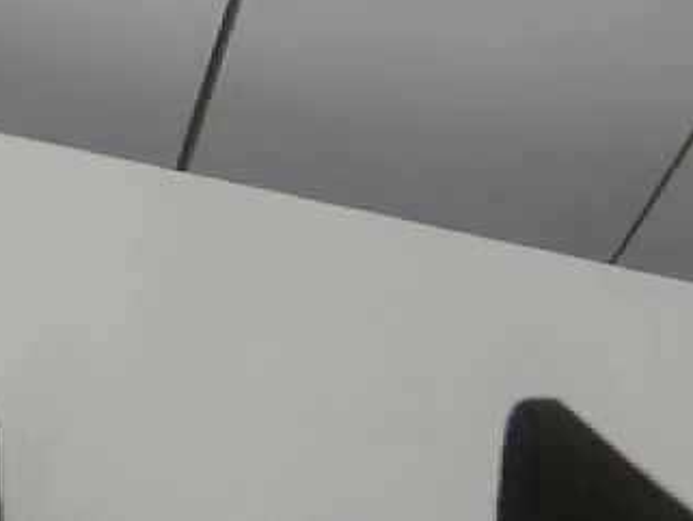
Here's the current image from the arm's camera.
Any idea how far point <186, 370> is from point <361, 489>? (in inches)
Roughly 3.3in.
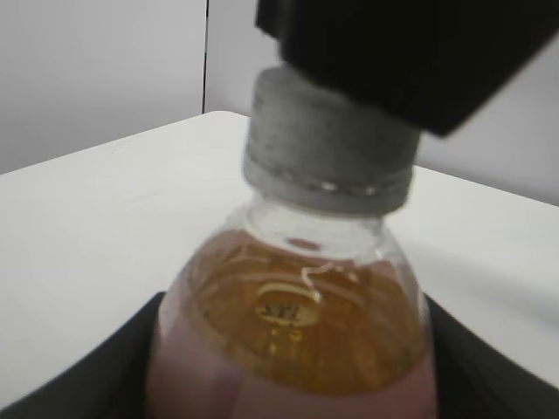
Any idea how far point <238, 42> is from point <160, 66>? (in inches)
Roughly 5.6in.
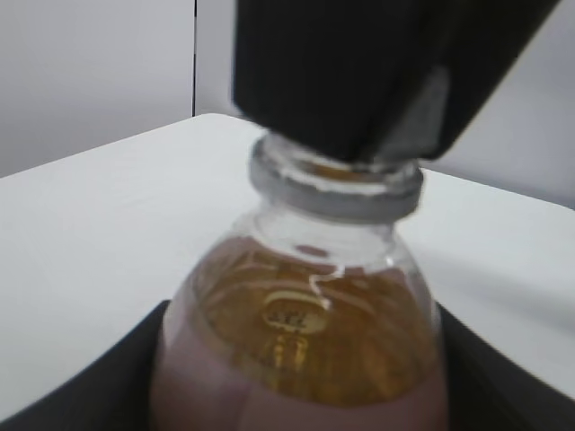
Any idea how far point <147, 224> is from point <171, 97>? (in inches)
Roughly 16.8in.
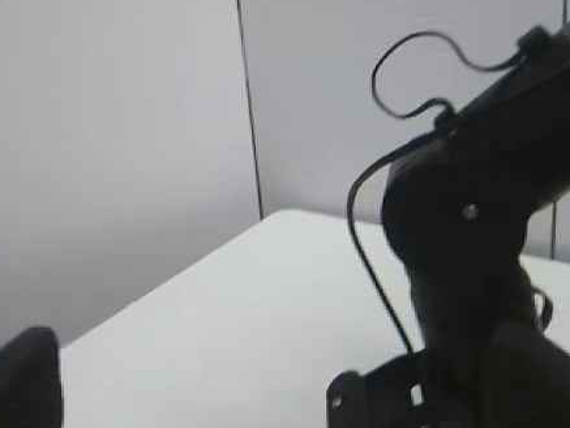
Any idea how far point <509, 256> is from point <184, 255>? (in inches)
Roughly 24.7in.
